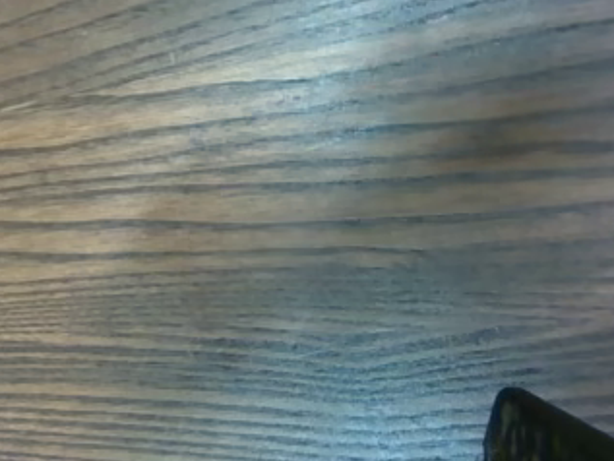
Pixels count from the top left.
Q1. How far away does the spot at pixel (144, 150) sit from the point where this was shot? (in cm) Just the number.
A1. 16.7

Q2. I'm trying to figure out if the spot at pixel (229, 10) or the spot at pixel (246, 450) is closer to the camera. Which?
A2. spot at pixel (229, 10)

Q3. Is the spot at pixel (142, 413) more remote from the camera than the spot at pixel (496, 208)?
A3. Yep

